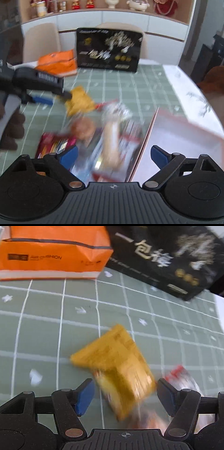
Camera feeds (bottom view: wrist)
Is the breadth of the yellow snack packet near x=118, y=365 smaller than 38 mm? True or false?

false

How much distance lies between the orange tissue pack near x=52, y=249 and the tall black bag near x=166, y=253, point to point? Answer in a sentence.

The tall black bag near x=166, y=253 lies at a distance from the orange tissue pack near x=52, y=249 of about 195 mm.

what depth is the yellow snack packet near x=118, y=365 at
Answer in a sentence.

The distance from the camera to the yellow snack packet near x=118, y=365 is 183 mm.

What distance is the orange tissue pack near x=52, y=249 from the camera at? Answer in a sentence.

In this image, the depth of the orange tissue pack near x=52, y=249 is roughly 178 mm.

